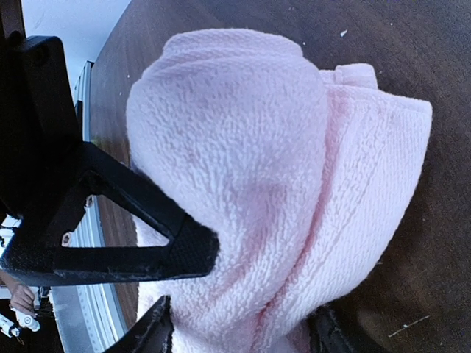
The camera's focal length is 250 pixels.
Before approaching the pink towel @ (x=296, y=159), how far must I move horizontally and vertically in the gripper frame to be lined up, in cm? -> It's 1.5 cm to the right and 6.2 cm up in the gripper's frame.
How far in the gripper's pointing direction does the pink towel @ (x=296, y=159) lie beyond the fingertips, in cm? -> About 0.6 cm along the axis.
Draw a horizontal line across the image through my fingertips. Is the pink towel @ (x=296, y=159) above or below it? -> In the image, the pink towel @ (x=296, y=159) is above the fingertips.
